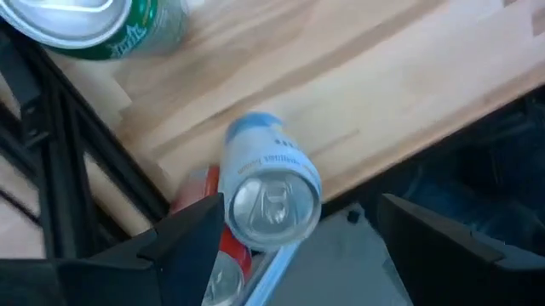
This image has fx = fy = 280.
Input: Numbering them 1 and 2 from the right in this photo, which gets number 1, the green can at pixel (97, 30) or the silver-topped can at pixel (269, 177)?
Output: the silver-topped can
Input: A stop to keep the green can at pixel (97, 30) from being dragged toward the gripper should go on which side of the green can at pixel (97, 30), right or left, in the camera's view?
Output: right
